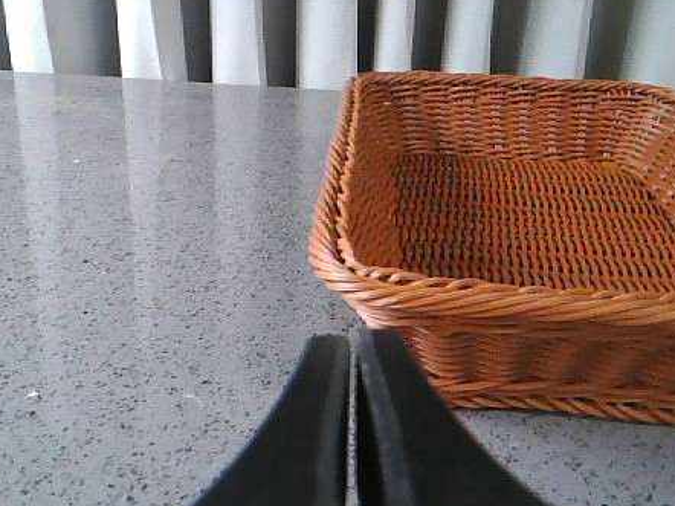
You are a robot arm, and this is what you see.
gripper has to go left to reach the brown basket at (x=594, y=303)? no
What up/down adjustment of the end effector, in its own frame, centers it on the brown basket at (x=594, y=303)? It's 55 millimeters down in the gripper's frame.
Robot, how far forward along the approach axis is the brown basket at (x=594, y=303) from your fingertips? 134 millimeters more.
